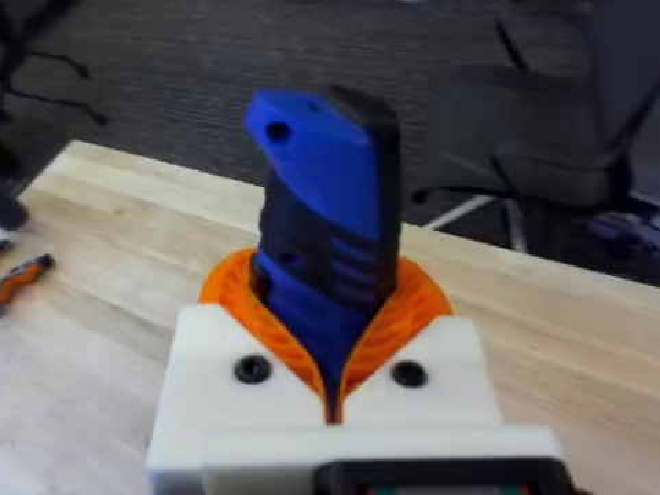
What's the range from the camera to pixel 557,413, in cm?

Roughly 52.8 centimetres.

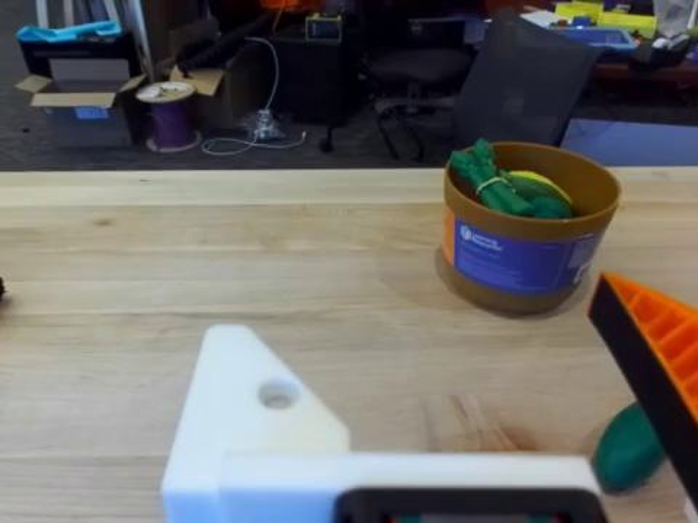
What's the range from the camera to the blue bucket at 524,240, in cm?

Roughly 38.8 centimetres.

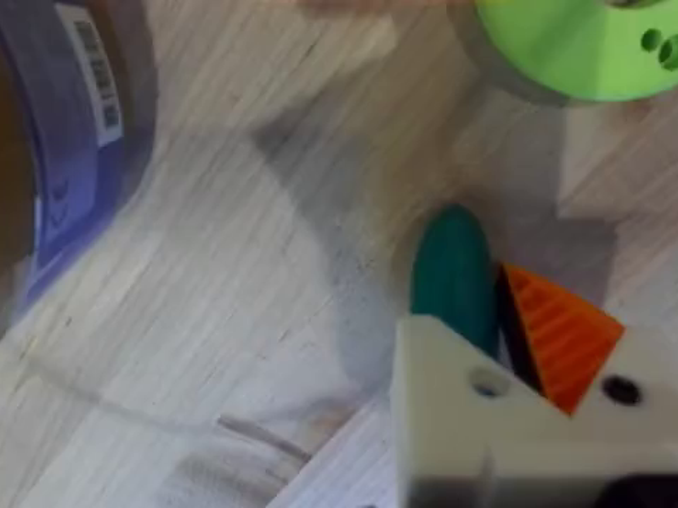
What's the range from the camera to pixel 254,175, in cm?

Roughly 18.3 centimetres.

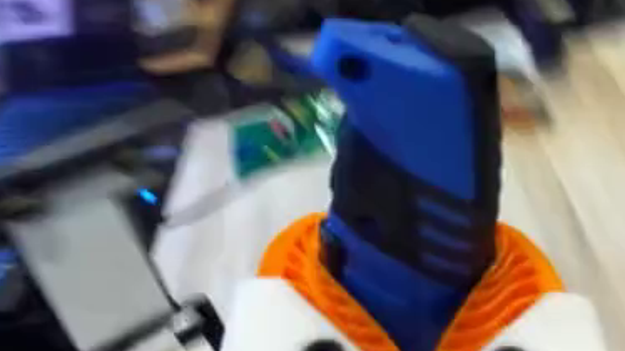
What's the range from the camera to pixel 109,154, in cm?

Roughly 37.9 centimetres.

